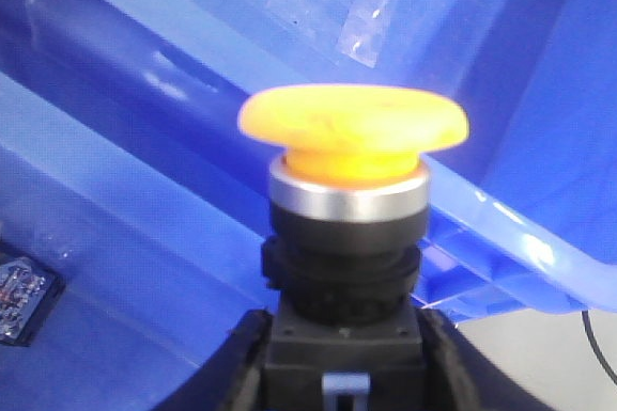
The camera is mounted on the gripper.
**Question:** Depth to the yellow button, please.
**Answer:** ~87 mm

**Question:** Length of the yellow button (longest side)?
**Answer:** ~40 mm

